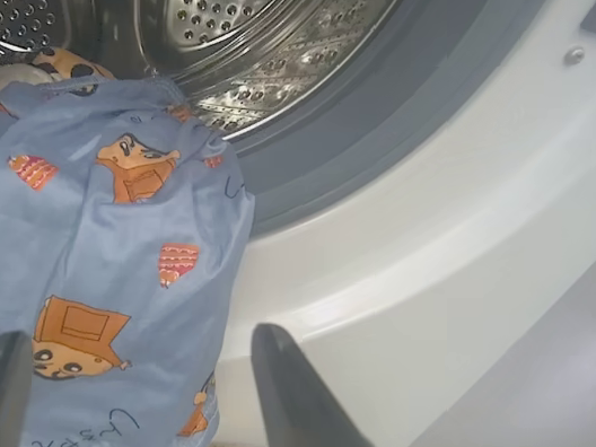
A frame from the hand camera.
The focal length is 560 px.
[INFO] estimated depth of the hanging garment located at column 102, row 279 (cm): 23.3
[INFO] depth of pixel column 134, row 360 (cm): 25.6
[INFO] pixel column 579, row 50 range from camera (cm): 28.6
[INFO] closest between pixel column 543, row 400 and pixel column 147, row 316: pixel column 147, row 316
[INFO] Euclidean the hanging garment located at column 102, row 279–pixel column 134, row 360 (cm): 4.9
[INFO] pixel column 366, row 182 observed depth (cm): 30.3
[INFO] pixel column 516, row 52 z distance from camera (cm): 27.9
